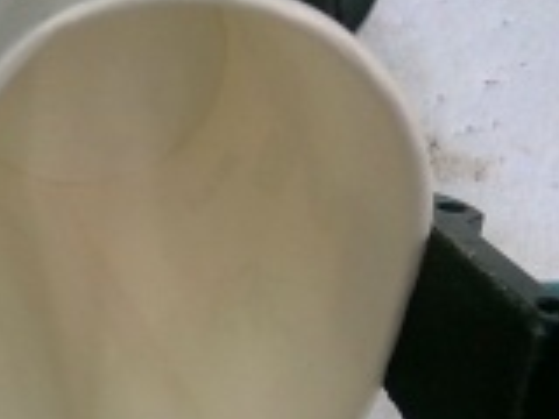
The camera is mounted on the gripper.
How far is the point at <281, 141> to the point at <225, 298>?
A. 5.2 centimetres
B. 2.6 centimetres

B

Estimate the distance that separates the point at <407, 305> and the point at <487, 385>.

1.8 centimetres

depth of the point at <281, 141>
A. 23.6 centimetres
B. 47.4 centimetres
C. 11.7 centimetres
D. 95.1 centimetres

C

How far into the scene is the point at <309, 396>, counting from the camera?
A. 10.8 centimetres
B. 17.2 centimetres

A

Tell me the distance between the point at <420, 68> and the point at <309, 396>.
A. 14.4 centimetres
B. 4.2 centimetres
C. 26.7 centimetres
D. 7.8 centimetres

A

